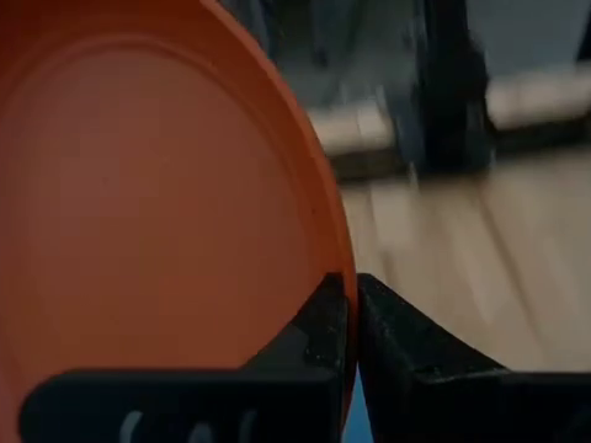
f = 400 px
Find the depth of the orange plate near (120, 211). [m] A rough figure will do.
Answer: 0.14 metres
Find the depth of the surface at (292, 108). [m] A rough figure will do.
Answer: 0.10 metres
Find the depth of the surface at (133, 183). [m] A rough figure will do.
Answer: 0.14 metres
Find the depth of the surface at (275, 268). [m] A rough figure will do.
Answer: 0.12 metres
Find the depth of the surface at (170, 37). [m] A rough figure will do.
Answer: 0.12 metres
